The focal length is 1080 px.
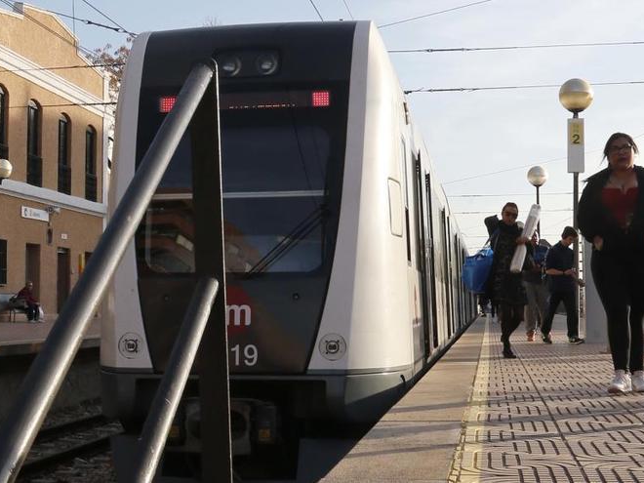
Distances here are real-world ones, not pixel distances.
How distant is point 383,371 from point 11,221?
1145 inches

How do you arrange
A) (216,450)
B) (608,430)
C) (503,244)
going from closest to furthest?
(216,450), (608,430), (503,244)

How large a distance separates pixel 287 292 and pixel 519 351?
7209 mm

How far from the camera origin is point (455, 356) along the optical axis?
12.2m

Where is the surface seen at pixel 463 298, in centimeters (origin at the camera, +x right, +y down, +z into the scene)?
(297, 119, 2276)

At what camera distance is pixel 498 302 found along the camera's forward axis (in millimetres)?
12408

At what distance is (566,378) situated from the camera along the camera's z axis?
8.47 metres

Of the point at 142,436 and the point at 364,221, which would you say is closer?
the point at 142,436

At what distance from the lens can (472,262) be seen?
13.2 meters

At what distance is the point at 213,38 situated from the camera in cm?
705

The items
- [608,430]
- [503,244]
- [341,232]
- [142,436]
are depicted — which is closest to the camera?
[142,436]

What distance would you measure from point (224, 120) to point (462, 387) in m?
2.32

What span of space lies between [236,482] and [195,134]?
3.35 meters

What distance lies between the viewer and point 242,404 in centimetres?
607

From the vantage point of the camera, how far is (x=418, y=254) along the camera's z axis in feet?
27.9

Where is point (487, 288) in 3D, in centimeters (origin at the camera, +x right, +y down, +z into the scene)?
(193, 55, 1269)

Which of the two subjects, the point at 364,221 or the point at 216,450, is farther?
the point at 364,221

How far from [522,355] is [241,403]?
659cm

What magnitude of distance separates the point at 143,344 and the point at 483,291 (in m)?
7.12

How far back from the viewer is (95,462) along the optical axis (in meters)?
8.91

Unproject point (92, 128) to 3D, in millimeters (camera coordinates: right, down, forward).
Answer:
(-8814, -4342, 41343)

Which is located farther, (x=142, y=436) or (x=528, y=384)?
(x=528, y=384)

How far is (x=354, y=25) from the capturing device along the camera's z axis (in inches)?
277
